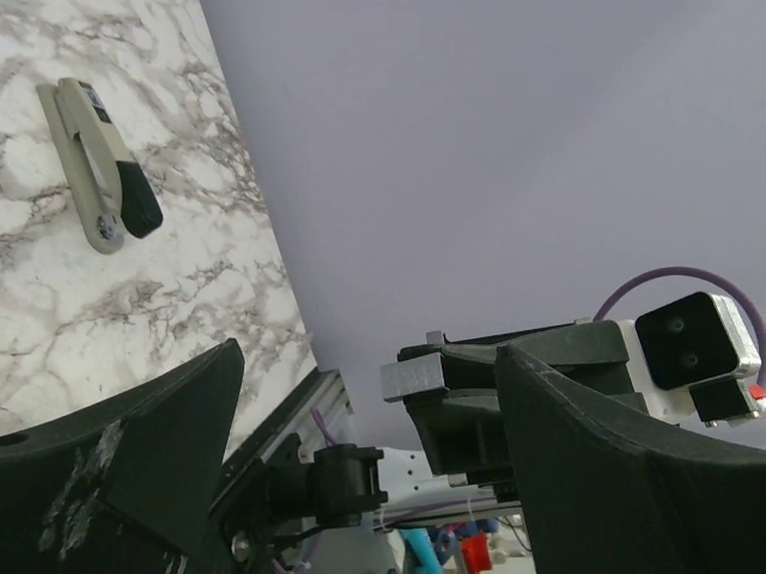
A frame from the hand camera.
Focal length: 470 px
**Question:** From the wrist camera, does the light grey stapler show up left or right of the gripper?
**Answer:** Left.

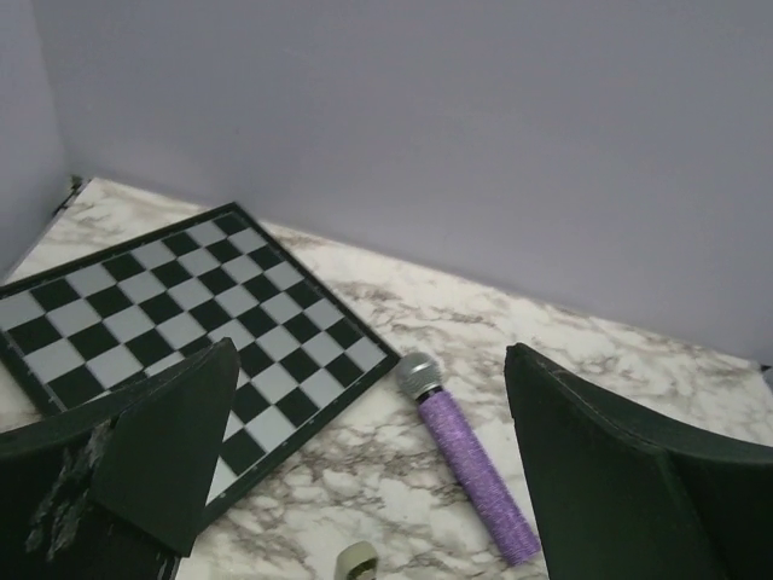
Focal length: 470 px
**Question:** From the wrist camera, does the chessboard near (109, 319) show up left or right of the gripper?
**Answer:** Left.

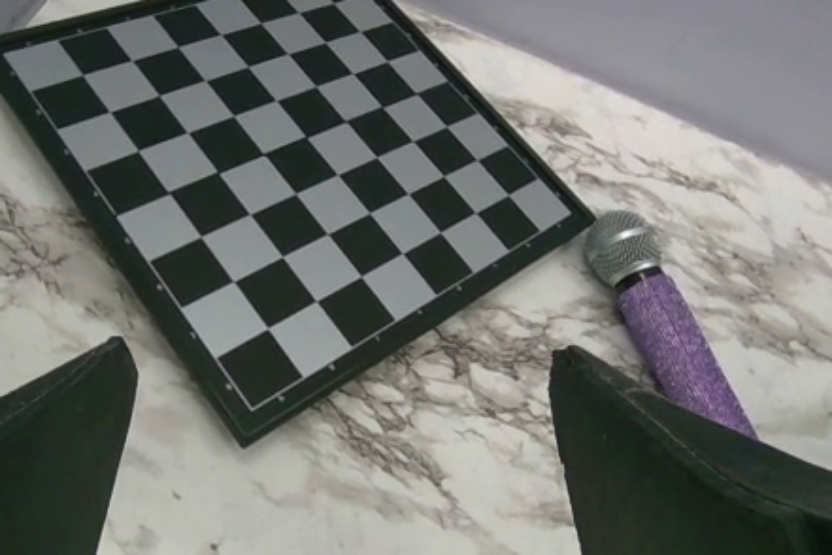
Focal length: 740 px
**Question:** From the wrist camera, does the purple cylinder show up left or right of the gripper?
**Answer:** Right.

